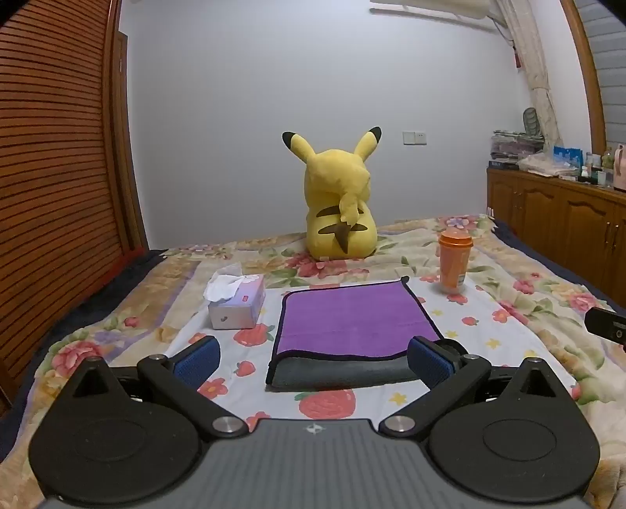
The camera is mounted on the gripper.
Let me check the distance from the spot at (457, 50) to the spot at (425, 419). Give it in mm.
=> About 2308 mm
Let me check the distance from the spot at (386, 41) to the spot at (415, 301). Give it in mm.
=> About 1808 mm
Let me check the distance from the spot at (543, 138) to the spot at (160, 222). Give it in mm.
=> About 2688 mm
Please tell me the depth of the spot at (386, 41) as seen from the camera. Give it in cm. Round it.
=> About 144 cm
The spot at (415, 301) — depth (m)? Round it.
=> About 0.59 m
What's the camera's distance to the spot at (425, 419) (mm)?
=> About 63 mm
